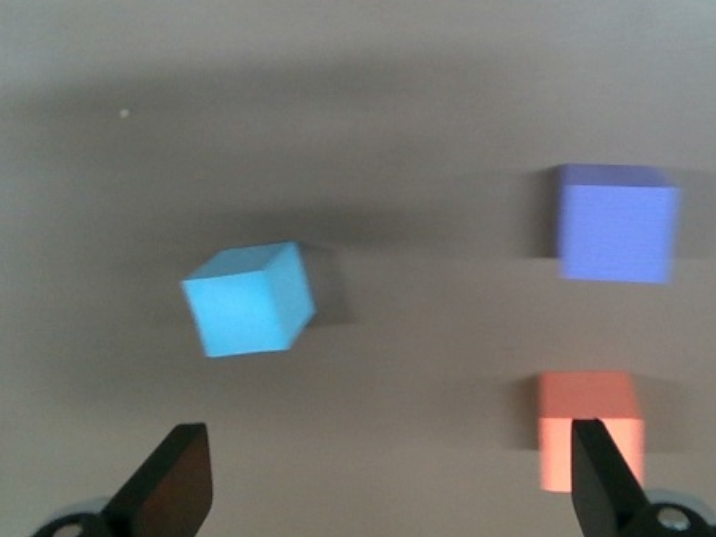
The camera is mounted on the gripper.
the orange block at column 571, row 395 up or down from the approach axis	down
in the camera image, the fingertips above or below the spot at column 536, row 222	below
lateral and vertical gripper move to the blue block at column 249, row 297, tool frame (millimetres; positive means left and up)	+107, -26
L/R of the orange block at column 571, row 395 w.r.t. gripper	right
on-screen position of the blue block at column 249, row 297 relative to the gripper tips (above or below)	above
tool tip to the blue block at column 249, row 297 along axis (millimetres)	240
